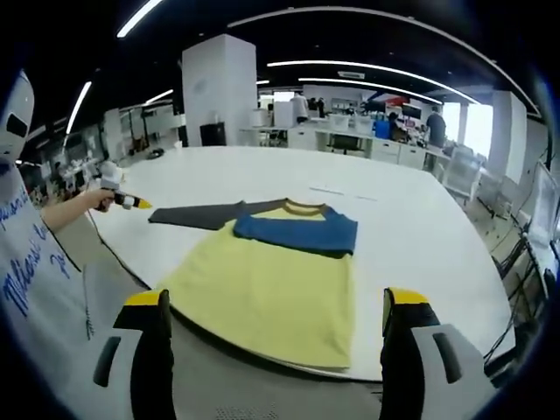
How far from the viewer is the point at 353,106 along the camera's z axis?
539.0cm

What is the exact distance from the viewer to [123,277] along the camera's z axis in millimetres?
312

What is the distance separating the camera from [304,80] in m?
5.60

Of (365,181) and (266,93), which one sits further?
(266,93)

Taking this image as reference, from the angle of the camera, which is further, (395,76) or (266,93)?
(266,93)

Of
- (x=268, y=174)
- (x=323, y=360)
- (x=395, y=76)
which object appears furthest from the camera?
(x=395, y=76)

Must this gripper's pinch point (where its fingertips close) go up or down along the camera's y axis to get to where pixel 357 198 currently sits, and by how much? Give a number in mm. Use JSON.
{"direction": "up", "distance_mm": 101}

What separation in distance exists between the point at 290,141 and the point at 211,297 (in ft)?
8.24

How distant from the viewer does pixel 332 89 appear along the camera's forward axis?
551.0cm

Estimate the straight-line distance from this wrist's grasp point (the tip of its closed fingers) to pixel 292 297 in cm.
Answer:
19.9

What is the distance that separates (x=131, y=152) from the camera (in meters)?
4.39

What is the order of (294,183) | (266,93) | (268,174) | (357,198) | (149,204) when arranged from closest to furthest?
(149,204), (357,198), (294,183), (268,174), (266,93)

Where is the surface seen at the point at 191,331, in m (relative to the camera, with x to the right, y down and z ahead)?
(-0.145, 0.205, 0.242)

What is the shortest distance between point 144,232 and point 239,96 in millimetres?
3054

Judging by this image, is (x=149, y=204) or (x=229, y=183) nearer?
(x=149, y=204)

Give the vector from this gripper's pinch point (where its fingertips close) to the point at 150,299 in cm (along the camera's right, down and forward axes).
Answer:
(-8.1, -0.7, -5.2)

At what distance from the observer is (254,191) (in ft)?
2.22

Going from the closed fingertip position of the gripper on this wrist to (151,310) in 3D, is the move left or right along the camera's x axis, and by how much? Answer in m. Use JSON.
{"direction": "left", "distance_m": 0.074}

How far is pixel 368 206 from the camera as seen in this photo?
56.7 centimetres

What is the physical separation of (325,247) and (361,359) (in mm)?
255

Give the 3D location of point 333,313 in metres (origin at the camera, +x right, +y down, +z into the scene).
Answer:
(0.095, 0.172, 0.264)

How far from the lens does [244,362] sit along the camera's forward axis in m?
0.20

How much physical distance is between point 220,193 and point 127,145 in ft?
19.65

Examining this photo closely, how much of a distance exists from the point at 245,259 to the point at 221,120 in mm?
2934

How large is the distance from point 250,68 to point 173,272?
371.6 centimetres

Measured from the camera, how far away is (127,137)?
4.06m

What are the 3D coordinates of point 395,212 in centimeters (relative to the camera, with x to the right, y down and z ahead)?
(40.1, 0.4, 53.0)
